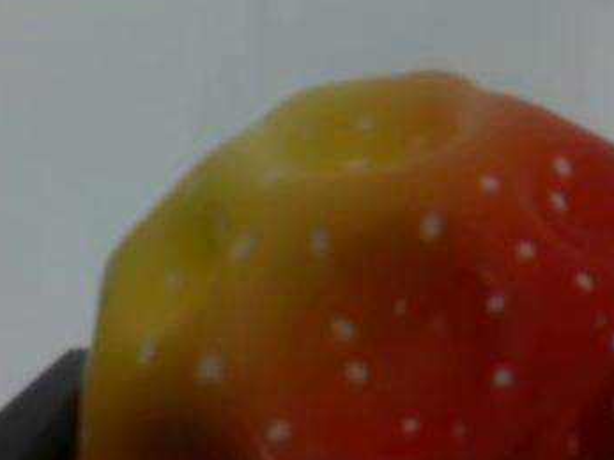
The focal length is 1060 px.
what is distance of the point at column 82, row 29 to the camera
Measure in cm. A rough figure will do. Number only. 31
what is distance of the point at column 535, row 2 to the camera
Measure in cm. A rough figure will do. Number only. 30
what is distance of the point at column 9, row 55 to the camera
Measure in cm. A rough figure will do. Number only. 31
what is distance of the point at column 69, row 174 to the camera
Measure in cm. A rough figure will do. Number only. 31
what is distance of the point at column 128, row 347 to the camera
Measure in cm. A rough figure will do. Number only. 9
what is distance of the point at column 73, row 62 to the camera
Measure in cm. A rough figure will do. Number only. 31
